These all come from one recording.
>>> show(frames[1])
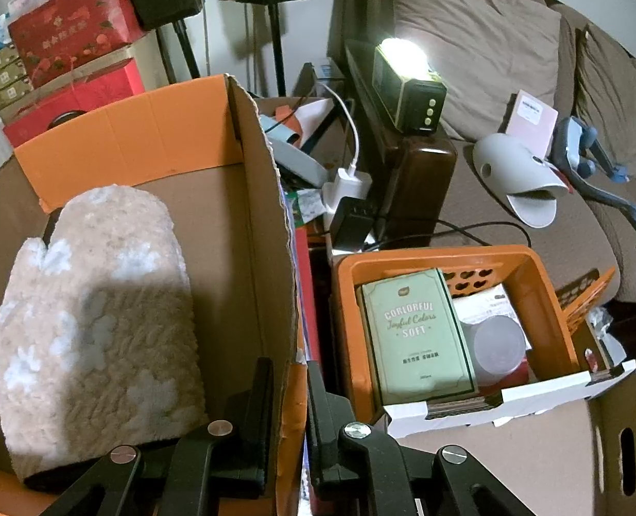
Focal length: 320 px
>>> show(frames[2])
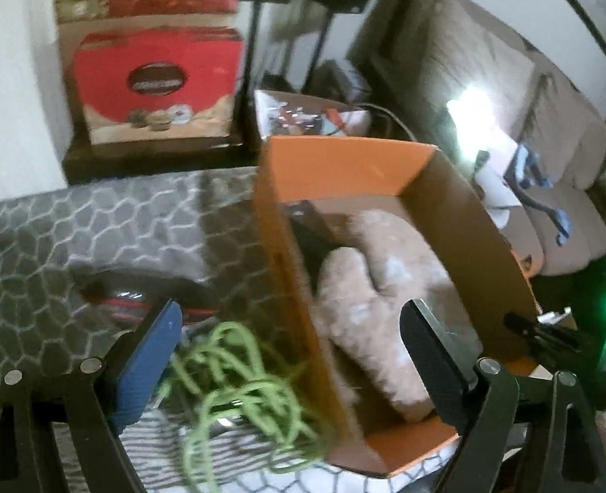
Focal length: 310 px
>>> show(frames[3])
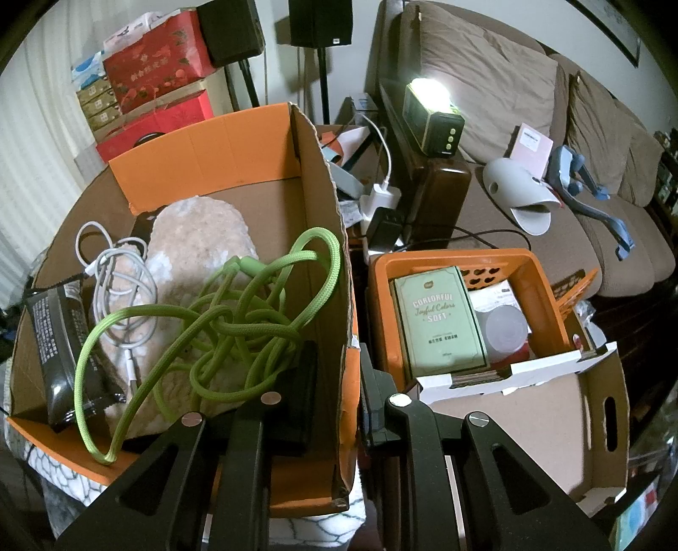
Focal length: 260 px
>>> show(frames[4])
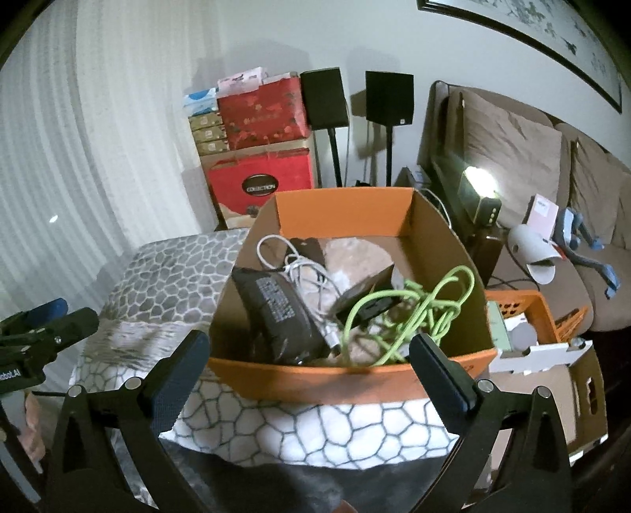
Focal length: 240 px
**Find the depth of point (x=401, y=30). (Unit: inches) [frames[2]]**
31.0 inches

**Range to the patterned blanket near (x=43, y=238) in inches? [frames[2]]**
9.6 inches

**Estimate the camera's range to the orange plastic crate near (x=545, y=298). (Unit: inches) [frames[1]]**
10.9 inches

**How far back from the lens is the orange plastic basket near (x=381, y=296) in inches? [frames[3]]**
10.7 inches

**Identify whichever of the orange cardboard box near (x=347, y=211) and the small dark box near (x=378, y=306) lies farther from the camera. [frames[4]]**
The orange cardboard box

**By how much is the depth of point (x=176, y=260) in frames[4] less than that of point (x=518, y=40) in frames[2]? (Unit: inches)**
13.8 inches

